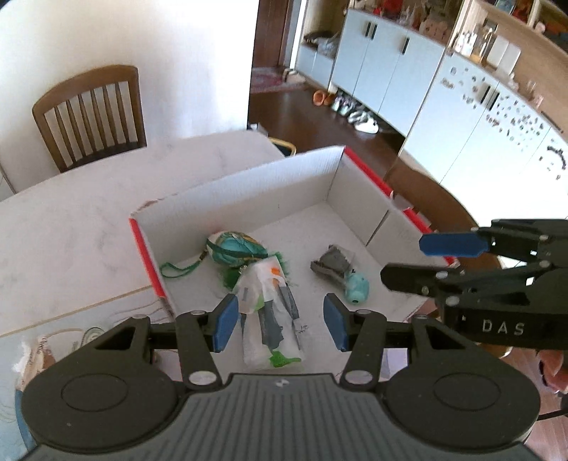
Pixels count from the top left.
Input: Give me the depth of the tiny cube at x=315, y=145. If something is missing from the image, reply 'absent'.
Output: absent
Input: Can you see the counter? Write 1 for yes and 0 for no.
Output: 1
Input: What's the depth of the white box at x=249, y=184 in this frame? If something is missing from the image, reply 'absent'.
Output: 29.8cm
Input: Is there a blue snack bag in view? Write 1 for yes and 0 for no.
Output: 0
